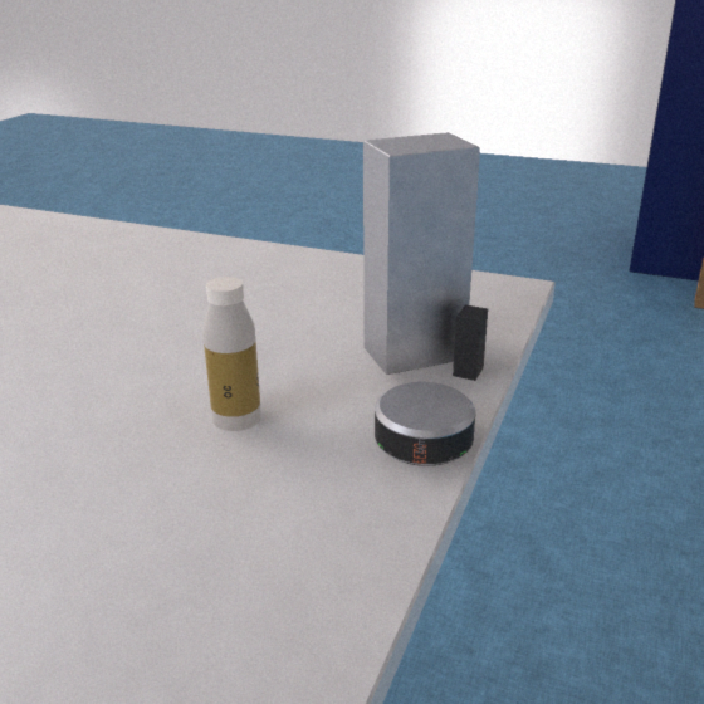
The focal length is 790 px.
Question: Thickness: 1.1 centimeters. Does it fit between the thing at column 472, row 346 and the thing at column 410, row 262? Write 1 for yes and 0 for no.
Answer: 0

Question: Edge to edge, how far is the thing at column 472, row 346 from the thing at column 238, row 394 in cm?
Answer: About 19.3 centimeters

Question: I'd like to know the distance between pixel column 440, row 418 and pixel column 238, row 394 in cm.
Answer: About 17.4 centimeters

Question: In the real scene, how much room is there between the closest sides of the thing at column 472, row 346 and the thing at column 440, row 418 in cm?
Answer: About 7.0 centimeters

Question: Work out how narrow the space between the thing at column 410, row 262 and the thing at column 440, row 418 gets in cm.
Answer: About 7.1 centimeters

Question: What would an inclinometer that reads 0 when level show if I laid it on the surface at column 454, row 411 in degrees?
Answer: About 0°

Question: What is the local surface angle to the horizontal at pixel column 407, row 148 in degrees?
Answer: About 2°

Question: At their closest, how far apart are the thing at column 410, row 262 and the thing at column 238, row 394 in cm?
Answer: About 13.4 centimeters

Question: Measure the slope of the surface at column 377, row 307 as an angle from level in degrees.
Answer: About 90°

